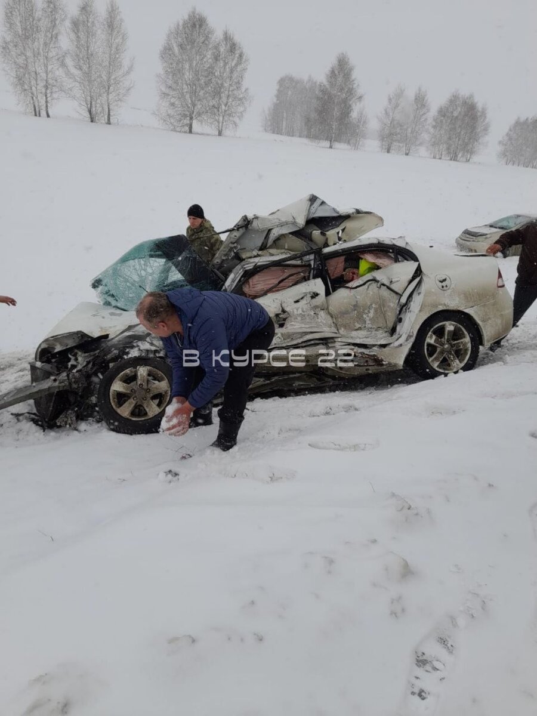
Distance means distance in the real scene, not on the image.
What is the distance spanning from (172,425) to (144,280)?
7.92ft

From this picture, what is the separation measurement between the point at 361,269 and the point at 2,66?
3405cm

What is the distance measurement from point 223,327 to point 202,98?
34140 mm

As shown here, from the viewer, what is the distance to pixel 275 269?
4.27 metres

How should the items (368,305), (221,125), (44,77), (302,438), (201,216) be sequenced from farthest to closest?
(221,125), (44,77), (201,216), (368,305), (302,438)

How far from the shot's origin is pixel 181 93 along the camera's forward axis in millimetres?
30281

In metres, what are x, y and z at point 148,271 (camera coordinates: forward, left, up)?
(4.56, 1.32, 0.96)

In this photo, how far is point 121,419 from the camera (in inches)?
138

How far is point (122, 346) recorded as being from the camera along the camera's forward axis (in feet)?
11.7

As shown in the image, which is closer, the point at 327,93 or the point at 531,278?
the point at 531,278

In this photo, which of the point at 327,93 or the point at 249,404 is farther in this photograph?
the point at 327,93

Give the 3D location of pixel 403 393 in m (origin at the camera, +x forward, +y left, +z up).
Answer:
(3.71, -1.20, -0.32)

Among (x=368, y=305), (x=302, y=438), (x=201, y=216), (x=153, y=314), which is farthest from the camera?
(x=201, y=216)

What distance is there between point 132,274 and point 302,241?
1914 millimetres

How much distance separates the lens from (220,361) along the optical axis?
2.57 m

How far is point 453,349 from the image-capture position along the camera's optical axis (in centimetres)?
420

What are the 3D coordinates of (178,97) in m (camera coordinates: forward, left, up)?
(30.38, 6.63, 19.10)

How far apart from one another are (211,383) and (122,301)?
2.41 meters

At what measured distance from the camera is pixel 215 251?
18.6 feet

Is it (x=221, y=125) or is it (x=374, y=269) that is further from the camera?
(x=221, y=125)

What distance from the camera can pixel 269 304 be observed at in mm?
4043

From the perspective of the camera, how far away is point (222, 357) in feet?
8.48

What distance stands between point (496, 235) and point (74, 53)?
2973 cm
